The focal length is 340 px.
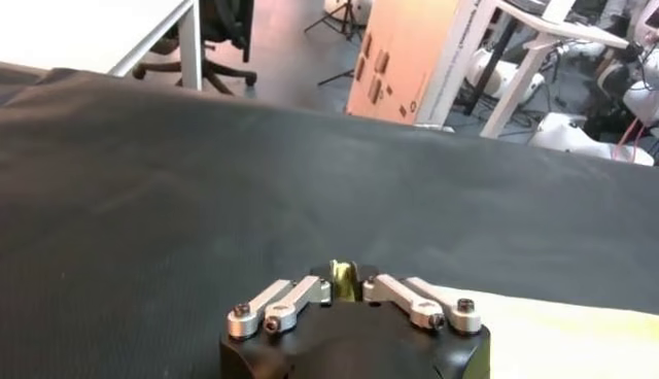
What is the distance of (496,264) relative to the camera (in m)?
0.266

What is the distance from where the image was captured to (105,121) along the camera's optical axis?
29.1 cm

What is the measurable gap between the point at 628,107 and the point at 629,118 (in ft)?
0.491

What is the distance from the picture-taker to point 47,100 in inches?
11.62

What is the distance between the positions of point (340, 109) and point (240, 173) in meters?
1.876

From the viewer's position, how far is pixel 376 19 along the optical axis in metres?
1.419

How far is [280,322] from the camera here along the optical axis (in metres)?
0.153

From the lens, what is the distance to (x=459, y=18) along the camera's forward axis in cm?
89.9

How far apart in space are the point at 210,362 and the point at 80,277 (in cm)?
9.1

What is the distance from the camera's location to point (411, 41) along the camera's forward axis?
1132 mm

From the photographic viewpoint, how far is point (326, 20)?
10.760ft

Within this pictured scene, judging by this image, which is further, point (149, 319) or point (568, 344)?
point (568, 344)

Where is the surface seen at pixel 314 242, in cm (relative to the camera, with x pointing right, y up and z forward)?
(-1.1, -3.7, 24.4)

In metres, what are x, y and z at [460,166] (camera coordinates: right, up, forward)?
(0.138, 0.026, 0.356)

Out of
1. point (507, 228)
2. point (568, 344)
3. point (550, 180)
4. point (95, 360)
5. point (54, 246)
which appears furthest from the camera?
point (550, 180)

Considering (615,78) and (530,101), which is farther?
(530,101)

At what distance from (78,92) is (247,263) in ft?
0.805

